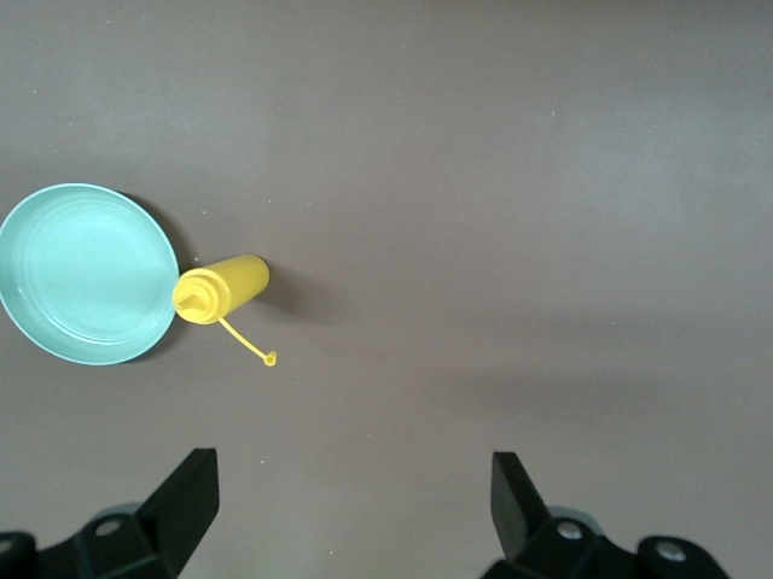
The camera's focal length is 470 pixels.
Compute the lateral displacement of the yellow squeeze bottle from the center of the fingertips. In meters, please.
left: 0.134
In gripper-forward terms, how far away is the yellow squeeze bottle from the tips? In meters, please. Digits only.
0.222
